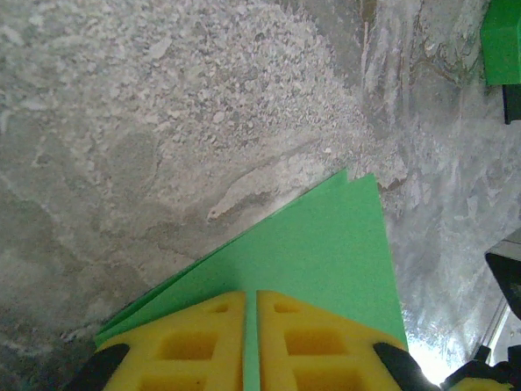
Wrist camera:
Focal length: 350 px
Q1. From the hand camera, give the block seen at (500, 34)'s vertical offset from the gripper centerline. Use cm. A rough figure will do. Reply in plain English.
A1. Go 6 cm up.

Q2. Need the left-right offset of the block seen at (500, 34) wrt the fingertips. Use cm. A rough figure will do. Reply in plain English.
A2. Roughly 15 cm to the right for the block seen at (500, 34).

Q3. How far is the green paper seen at (321, 252) from the end of the gripper fingers (cm)? A rough figure will do. Reply in plain English.
A3. I estimate 4 cm.

